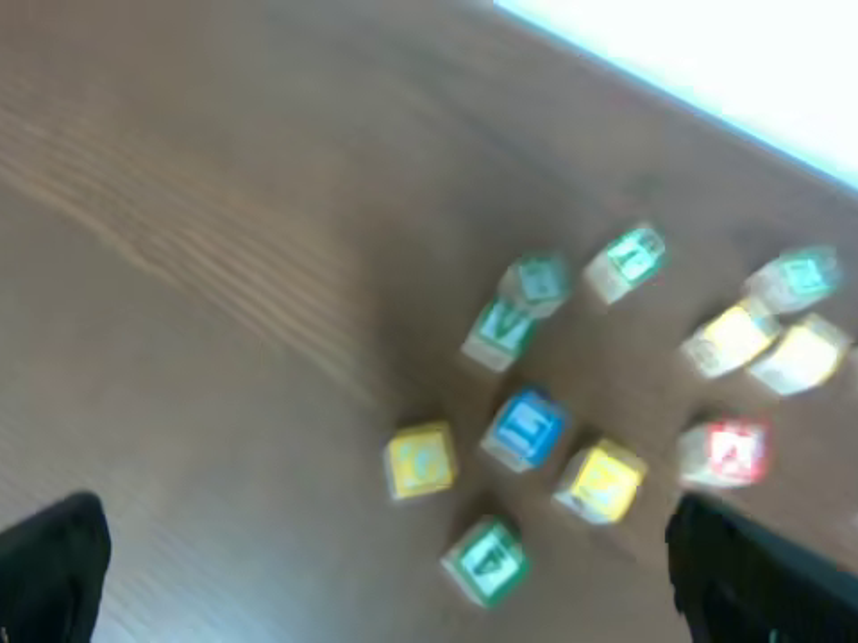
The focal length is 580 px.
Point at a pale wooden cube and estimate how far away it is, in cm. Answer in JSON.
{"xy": [499, 336], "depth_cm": 34.6}
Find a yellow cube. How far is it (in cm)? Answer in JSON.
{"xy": [603, 479], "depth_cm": 32.0}
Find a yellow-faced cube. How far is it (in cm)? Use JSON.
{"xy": [417, 454], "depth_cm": 31.7}
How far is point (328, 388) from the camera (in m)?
0.356
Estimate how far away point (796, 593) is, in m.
0.067
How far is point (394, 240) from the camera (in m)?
0.398
